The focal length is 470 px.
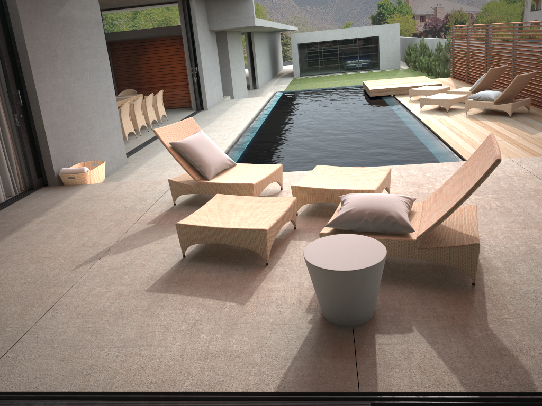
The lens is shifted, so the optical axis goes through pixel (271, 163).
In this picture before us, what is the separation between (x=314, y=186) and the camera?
4.25 meters

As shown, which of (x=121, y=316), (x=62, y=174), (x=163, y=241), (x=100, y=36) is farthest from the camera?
(x=100, y=36)

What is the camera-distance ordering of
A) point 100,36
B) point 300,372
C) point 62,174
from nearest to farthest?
1. point 300,372
2. point 62,174
3. point 100,36

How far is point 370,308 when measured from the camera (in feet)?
8.68

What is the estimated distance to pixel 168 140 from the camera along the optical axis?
4.87m

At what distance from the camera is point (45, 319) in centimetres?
303

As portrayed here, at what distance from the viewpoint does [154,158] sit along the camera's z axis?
336 inches

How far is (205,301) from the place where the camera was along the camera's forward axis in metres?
3.05

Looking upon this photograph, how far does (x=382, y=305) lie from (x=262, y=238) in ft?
3.23

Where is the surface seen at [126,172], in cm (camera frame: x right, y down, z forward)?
(-240, 14, 779)

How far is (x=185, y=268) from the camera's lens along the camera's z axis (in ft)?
11.6

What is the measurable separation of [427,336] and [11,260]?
3399 mm

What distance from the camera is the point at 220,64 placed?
17920mm

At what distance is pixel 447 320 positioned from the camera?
262 centimetres

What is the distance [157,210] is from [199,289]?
6.02 feet

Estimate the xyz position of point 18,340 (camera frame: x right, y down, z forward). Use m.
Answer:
(-1.52, 1.07, 2.82)

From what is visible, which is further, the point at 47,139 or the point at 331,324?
the point at 47,139

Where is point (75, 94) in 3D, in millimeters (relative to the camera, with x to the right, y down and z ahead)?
(-2834, -1007, 6777)

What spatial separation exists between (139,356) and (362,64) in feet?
95.9

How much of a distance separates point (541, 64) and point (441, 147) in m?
3.91

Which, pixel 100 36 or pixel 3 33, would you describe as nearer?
pixel 3 33

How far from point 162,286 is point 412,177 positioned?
302cm
